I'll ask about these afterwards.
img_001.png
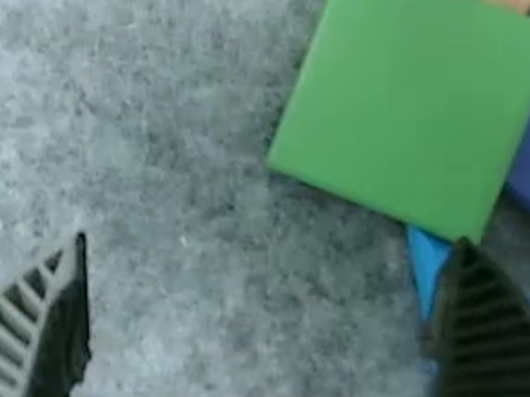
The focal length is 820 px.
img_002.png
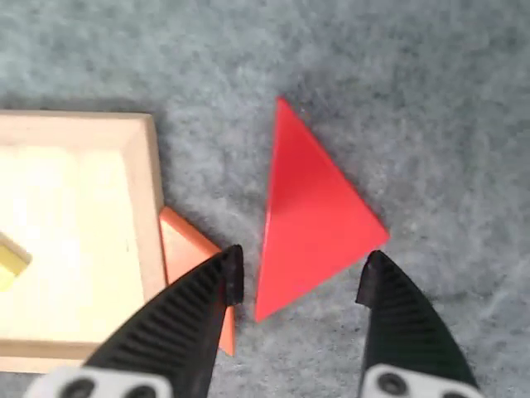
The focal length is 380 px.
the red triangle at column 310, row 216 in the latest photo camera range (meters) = 0.148
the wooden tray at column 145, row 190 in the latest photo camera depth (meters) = 0.140
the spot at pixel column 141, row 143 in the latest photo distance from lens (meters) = 0.133
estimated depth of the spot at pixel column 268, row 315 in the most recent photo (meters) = 0.176
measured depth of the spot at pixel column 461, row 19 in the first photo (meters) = 0.127
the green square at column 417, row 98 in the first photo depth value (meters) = 0.128
